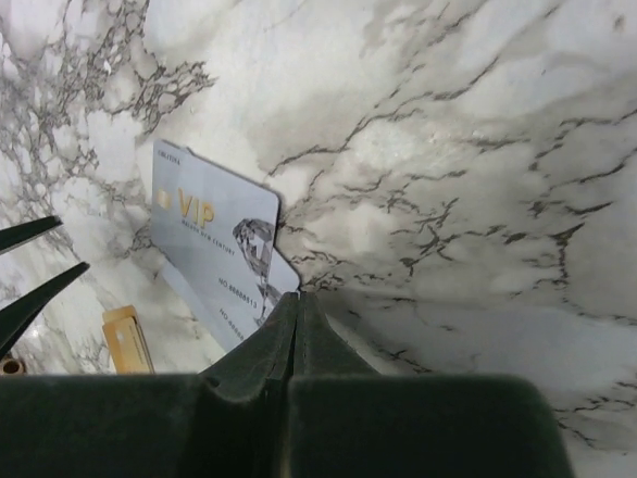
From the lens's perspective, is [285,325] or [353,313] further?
[353,313]

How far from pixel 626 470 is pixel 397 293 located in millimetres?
69

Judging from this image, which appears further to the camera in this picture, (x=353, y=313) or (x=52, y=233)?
(x=52, y=233)

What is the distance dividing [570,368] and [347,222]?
74 mm

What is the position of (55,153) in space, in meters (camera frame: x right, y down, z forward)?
(-0.182, -0.059, 0.294)

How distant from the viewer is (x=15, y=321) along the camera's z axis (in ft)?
0.64

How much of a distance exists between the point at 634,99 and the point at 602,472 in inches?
3.41

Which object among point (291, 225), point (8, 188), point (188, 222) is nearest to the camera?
point (291, 225)

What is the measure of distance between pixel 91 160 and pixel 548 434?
0.28 meters

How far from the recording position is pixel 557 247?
0.327 feet

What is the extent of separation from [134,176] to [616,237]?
21.4cm

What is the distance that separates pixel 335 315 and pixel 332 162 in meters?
0.05

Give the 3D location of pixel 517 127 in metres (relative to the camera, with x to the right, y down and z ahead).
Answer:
(0.047, -0.026, 0.100)

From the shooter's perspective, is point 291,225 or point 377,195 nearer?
point 377,195

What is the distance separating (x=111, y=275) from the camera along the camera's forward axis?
272 millimetres

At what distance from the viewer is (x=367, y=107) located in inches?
4.95

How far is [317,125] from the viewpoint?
14.0cm

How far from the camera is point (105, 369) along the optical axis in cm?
31.3

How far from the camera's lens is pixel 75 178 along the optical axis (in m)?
0.28

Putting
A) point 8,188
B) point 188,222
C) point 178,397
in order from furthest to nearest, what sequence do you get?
1. point 8,188
2. point 188,222
3. point 178,397

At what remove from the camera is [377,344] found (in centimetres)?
14.0

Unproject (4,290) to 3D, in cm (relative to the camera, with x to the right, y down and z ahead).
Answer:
(-36.0, 5.9, 48.3)

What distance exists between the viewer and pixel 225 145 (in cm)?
17.2
